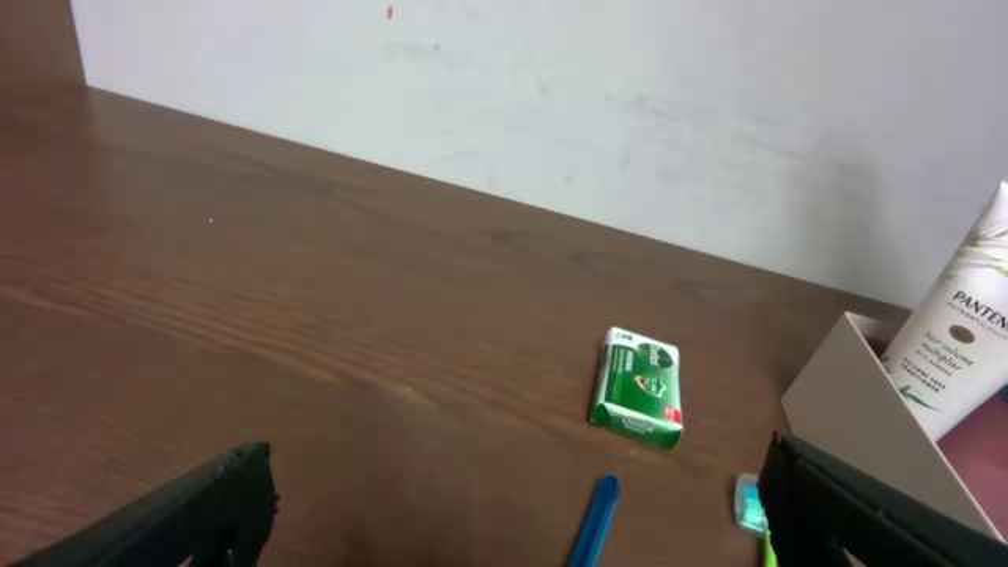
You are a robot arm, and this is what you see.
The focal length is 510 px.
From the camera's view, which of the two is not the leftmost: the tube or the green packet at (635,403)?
the tube
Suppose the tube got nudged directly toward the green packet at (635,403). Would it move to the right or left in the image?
left
